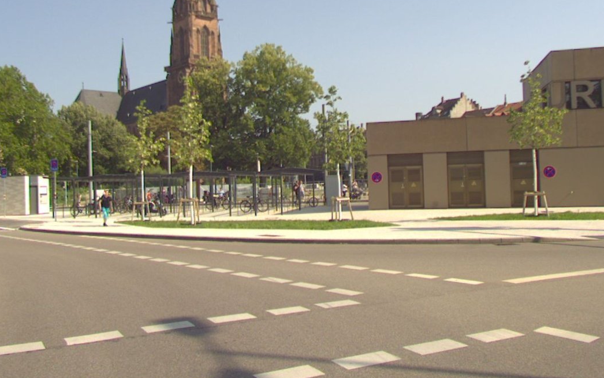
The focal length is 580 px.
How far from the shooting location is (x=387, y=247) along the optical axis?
13.6 metres

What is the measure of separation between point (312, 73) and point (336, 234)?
211 ft

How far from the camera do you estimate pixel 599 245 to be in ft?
42.3

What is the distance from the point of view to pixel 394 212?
29.4m

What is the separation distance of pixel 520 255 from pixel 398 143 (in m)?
19.5

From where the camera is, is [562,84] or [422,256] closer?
[422,256]

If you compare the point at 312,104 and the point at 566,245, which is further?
the point at 312,104

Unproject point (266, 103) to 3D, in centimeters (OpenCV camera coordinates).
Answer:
(-489, -1139, 7795)

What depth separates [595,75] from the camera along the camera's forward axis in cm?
2841

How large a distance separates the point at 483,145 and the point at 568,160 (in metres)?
3.94

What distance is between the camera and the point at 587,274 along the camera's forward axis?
333 inches

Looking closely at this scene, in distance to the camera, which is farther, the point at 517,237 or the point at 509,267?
the point at 517,237

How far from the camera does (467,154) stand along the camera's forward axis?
30013mm

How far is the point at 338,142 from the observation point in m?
23.7

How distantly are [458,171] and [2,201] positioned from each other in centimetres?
2837

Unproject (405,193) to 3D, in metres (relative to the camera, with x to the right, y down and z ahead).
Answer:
(5.40, 0.20, 30.69)

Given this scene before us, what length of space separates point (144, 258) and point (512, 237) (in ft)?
28.9

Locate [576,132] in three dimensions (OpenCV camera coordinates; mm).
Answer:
(13193, -2683, 28589)

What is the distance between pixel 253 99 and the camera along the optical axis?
253ft

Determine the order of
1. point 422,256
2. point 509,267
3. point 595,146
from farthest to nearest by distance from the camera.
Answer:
1. point 595,146
2. point 422,256
3. point 509,267

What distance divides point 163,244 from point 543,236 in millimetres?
9518

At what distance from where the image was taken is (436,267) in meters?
9.68

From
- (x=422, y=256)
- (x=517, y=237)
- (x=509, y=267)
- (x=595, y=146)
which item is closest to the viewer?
(x=509, y=267)
